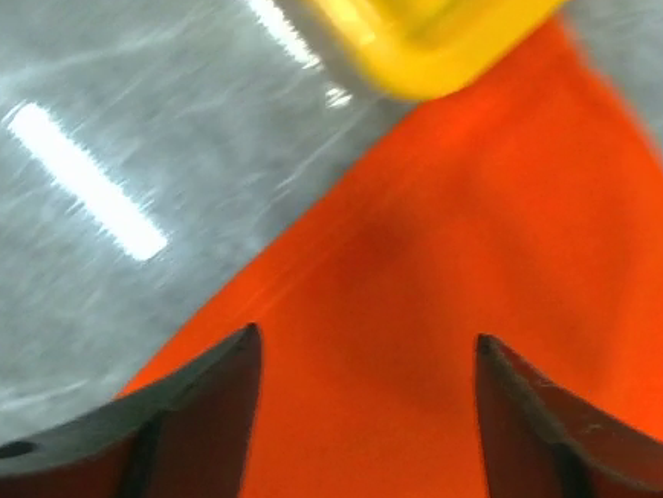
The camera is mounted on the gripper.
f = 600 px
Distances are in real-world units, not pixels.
Please give distance of the spot at pixel (512, 74) from the spot at pixel (284, 391).

0.147 m.

please estimate depth for the spot at pixel (512, 74)

0.212 m.

Is the spot at pixel (394, 113) located more distant from the camera compared to the spot at pixel (78, 443)?

Yes.

What's the distance from my viewpoint to the spot at pixel (284, 391)?

0.235 m.

